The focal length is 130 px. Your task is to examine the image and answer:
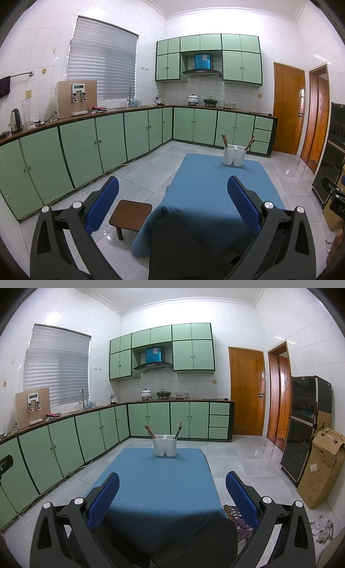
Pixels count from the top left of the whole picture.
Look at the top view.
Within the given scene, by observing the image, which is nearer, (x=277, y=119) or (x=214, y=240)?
(x=214, y=240)

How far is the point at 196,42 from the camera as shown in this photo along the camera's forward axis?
2.188m

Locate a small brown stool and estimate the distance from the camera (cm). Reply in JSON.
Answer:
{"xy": [130, 215], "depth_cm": 72.0}

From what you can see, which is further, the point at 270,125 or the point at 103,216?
the point at 270,125

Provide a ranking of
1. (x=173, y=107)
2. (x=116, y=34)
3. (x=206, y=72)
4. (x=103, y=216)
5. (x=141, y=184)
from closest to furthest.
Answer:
(x=103, y=216), (x=141, y=184), (x=116, y=34), (x=206, y=72), (x=173, y=107)

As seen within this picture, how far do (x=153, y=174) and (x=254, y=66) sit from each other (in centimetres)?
254.8

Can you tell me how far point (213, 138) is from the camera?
2.539m

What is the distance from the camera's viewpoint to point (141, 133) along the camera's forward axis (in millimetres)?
1987

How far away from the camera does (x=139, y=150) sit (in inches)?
78.88

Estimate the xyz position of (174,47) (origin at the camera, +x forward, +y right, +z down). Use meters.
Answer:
(2.428, 0.036, -2.103)

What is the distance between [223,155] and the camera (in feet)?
2.744

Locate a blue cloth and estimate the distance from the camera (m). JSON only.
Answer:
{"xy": [211, 190], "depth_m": 0.595}

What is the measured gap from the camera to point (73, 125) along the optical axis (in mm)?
1015

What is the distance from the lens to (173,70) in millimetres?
2622

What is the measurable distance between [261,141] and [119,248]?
102.43 inches

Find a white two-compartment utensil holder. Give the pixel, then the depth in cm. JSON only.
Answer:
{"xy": [236, 155], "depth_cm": 79.5}

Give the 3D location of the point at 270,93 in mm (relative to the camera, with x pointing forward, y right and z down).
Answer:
(2176, 2099, -1045)

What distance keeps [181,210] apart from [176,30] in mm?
3928

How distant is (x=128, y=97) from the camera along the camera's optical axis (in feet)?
7.213

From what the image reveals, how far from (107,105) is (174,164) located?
1.420 metres
